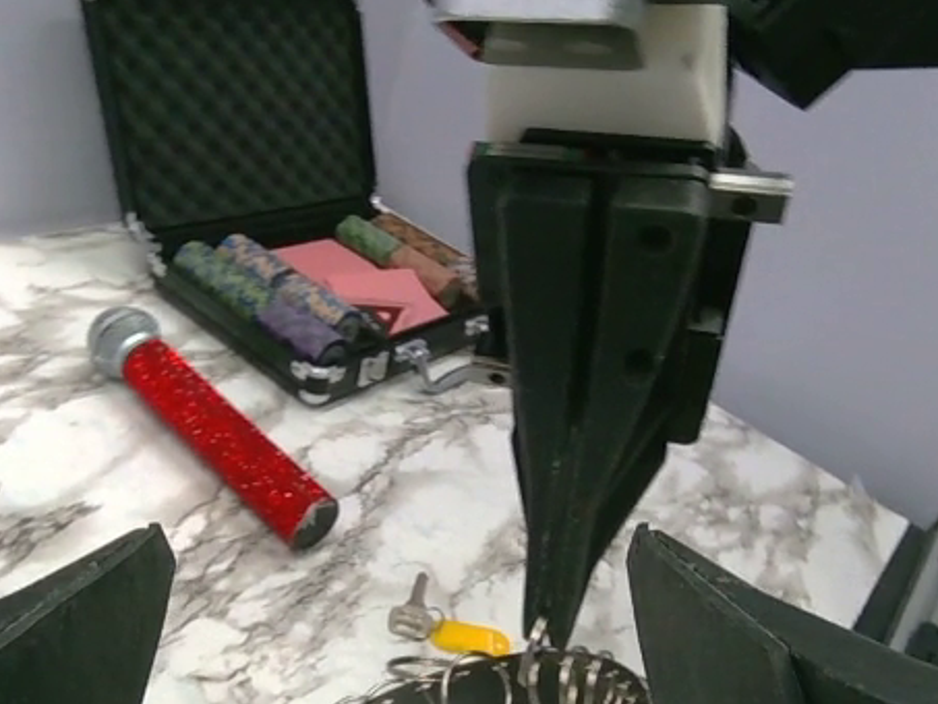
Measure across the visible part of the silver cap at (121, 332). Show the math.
True span ~ 4.8 cm
Opposite edges: (94, 363), (141, 311)
Span in the image = sqrt((141 - 94)**2 + (363 - 311)**2) = 70 px
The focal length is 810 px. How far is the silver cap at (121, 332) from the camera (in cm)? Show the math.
Distance from the camera = focal length * true span / span in the image = 810 * 4.8 / 70 = 55.5 cm
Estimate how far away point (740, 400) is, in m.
0.826
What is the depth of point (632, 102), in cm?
19.1
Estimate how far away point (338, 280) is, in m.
0.729
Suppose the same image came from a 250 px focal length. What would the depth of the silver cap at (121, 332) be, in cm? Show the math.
Distance from the camera = focal length * true span / span in the image = 250 * 4.8 / 70 = 17.1 cm
